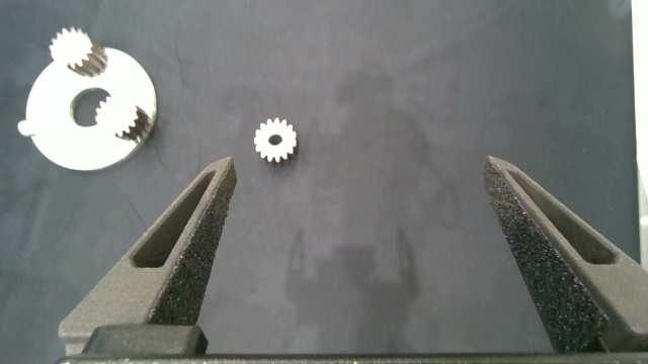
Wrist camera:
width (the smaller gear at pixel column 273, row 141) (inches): 1.7
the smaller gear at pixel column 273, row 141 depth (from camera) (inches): 13.2
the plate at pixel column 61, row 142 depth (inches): 13.9
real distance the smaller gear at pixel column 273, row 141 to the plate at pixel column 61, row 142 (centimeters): 23.4
